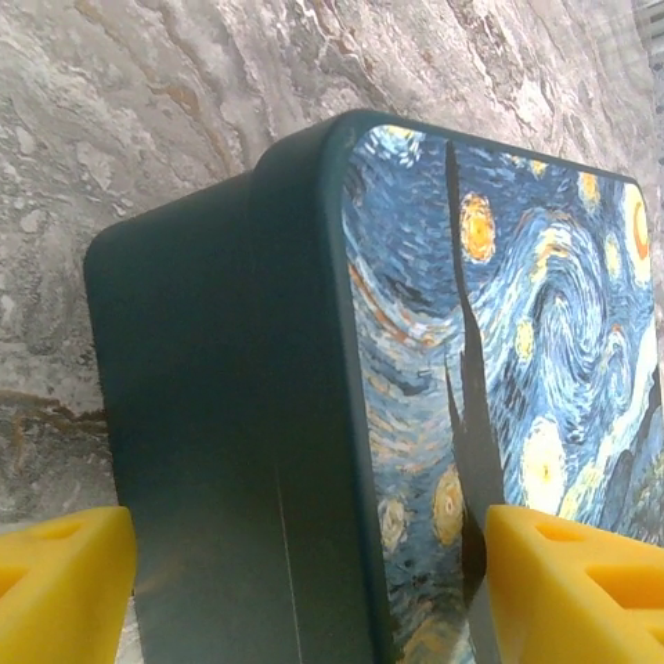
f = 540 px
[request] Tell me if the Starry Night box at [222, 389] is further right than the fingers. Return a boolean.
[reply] False
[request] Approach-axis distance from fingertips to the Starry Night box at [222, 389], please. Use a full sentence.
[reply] The gripper's remaining advance to be level with the Starry Night box at [222, 389] is 0.006 m.
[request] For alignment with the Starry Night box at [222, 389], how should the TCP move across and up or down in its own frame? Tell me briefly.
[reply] You'd move 0.013 m left and 0.025 m up.
